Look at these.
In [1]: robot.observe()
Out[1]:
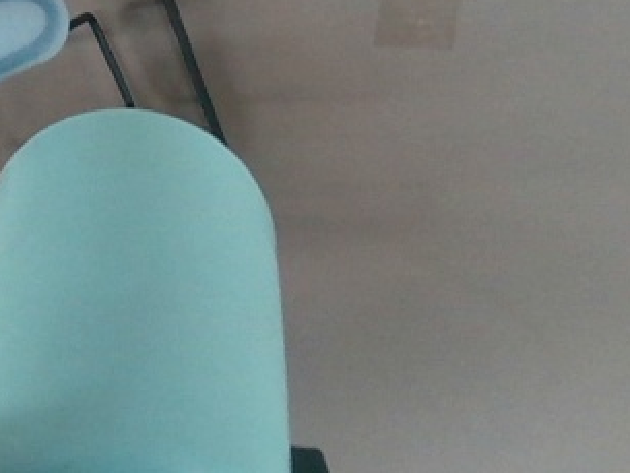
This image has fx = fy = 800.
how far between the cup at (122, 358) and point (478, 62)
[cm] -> 23.2
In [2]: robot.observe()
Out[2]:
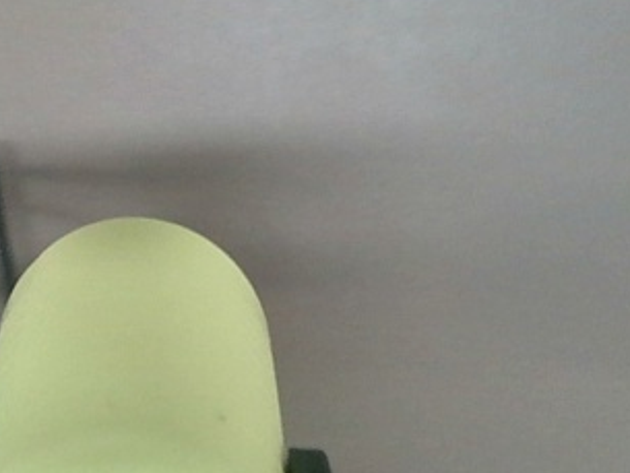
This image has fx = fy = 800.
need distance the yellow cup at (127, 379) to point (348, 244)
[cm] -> 24.8
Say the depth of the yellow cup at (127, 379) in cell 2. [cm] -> 13.4
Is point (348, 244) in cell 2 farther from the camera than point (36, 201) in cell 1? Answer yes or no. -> yes
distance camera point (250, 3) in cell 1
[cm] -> 30.6
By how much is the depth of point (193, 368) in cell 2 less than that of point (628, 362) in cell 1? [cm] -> 25.2
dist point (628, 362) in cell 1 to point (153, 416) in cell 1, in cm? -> 32.0
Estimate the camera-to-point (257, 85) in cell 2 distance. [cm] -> 36.0
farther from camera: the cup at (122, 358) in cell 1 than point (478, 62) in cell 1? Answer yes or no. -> no
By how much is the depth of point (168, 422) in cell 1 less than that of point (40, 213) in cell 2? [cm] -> 23.9
